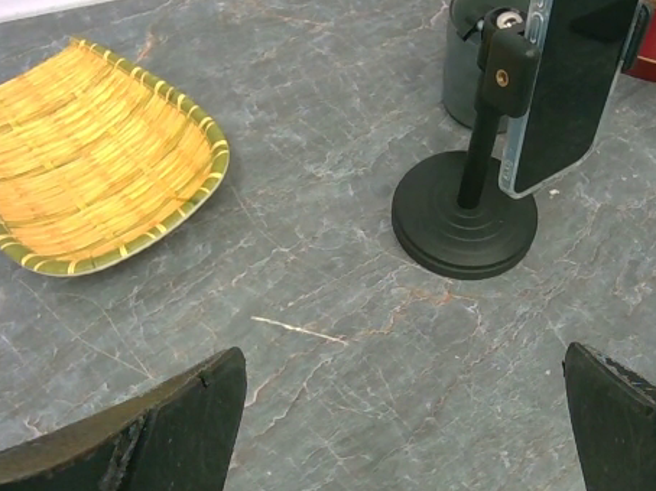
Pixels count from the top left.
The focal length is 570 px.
Question: How far ahead along the tool axis is the pale-rimmed phone at pixel (577, 59) from the TCP? Measure in millimetres. No need to be exact. Say it as you would aloud.
Answer: One hundred eighty millimetres

Question: so is the pale-rimmed phone at pixel (577, 59) left of the tool tip or what
Answer: No

